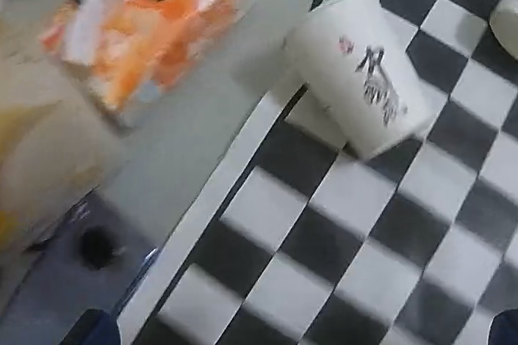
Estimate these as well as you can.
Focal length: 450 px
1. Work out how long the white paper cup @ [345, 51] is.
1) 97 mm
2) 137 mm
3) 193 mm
1) 97 mm
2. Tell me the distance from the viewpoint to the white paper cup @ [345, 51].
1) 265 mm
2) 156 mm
1) 265 mm
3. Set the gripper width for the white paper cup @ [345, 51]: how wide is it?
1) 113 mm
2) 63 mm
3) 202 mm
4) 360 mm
2) 63 mm
